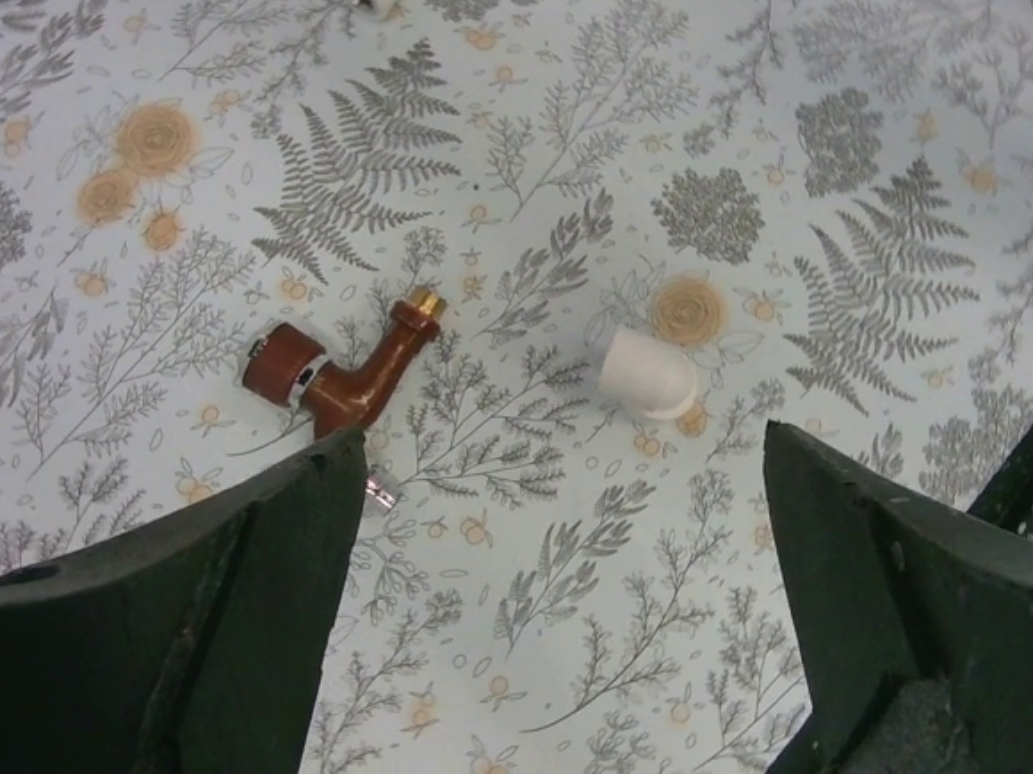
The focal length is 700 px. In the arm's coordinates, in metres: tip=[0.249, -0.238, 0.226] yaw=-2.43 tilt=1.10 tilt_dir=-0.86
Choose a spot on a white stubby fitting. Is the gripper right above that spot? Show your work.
White stubby fitting: pixel (647, 374)
Spot straight below the gripper: (562, 483)
Offset right in the image ≈ 0.038 m
Offset up in the image ≈ 0.048 m
Image right, in the arm's axes = (cos(yaw), sin(yaw)) = (cos(-2.43), sin(-2.43)) = (-0.757, -0.653)
Image up, in the arm's axes = (-sin(yaw), cos(yaw)) = (0.653, -0.757)
Move = offset right × image right + offset up × image up = 0.038 × (-0.757, -0.653) + 0.048 × (0.653, -0.757) = (0.003, -0.061) m
Target = tip + move = (0.249, -0.238) + (0.003, -0.061) = (0.252, -0.299) m
Length of the move = √(0.003² + (-0.061)²) = 0.061 m
Lined up (within 0.02 m)? 0.061 ≥ 0.02, so no
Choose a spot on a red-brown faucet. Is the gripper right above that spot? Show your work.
Red-brown faucet: pixel (291, 372)
Spot straight below the gripper: (562, 483)
Offset right in the image ≈ -0.131 m
Offset up in the image ≈ 0.051 m
Image right, in the arm's axes = (cos(yaw), sin(yaw)) = (cos(-2.43), sin(-2.43)) = (-0.757, -0.653)
Image up, in the arm's axes = (-sin(yaw), cos(yaw)) = (0.653, -0.757)
Move = offset right × image right + offset up × image up = -0.131 × (-0.757, -0.653) + 0.051 × (0.653, -0.757) = (0.132, 0.047) m
Target = tip + move = (0.249, -0.238) + (0.132, 0.047) = (0.381, -0.191) m
Length of the move = √(0.132² + 0.047²) = 0.140 m
Lined up (within 0.02 m)? 0.140 ≥ 0.02, so no
